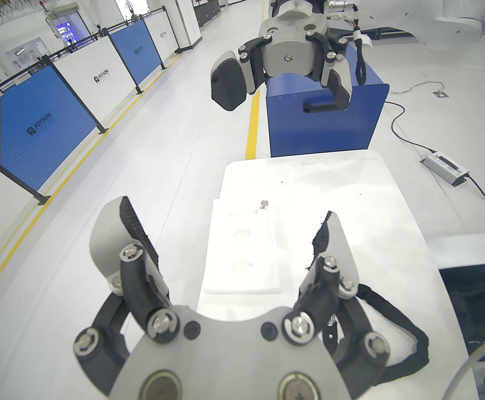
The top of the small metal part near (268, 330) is 17.3 inches above the work surface.
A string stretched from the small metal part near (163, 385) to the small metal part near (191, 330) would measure 0.6 inches.
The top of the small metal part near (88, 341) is 17.7 inches above the work surface.
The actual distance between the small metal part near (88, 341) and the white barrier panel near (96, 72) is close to 161.3 inches.
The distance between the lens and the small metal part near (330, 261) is 3.2 inches.
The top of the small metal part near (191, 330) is 17.5 inches above the work surface.
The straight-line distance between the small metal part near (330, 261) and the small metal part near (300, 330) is 1.4 inches.
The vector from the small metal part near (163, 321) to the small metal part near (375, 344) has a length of 3.0 inches.
